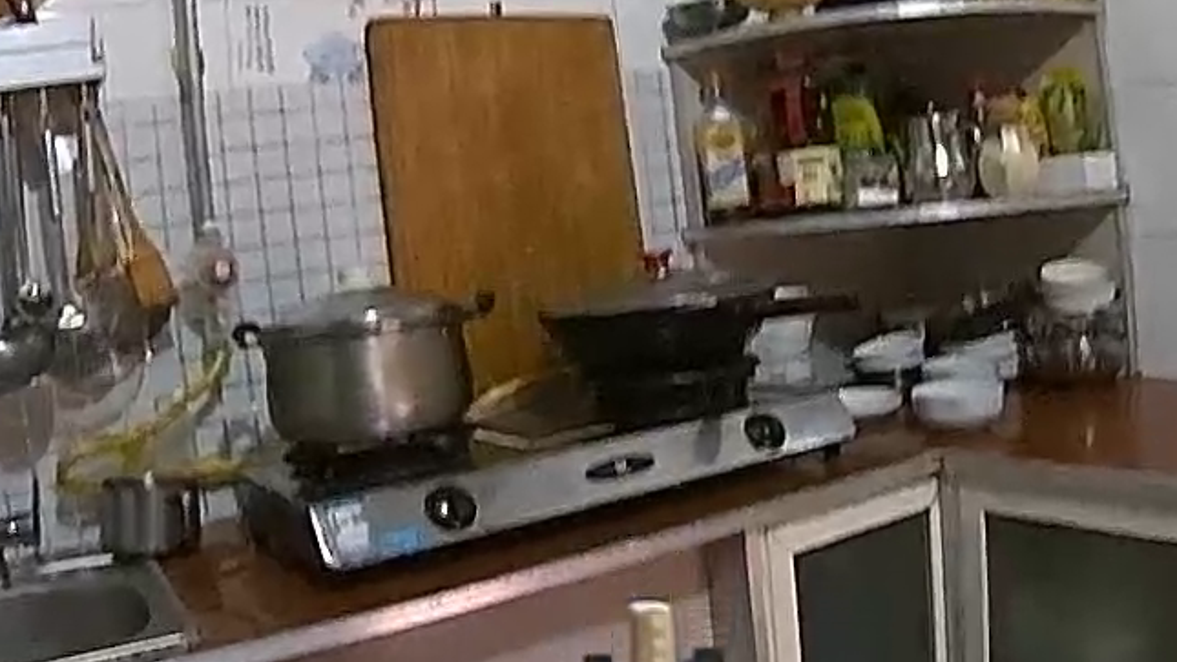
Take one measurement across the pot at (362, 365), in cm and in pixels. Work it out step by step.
Actual span ≈ 17.7 cm
Edge pixels: (363, 289), (363, 449)
Span in pixels = 449 - 289 = 160 px
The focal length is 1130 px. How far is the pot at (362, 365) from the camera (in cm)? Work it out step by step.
Distance = focal length × actual span / span in pixels = 1130 × 17.7 / 160 = 125.0 cm
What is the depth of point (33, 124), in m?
1.275
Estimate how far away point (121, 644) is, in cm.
95.4
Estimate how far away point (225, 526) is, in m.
1.395
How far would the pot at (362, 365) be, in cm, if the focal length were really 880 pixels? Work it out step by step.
Distance = focal length × actual span / span in pixels = 880 × 17.7 / 160 = 97.3 cm
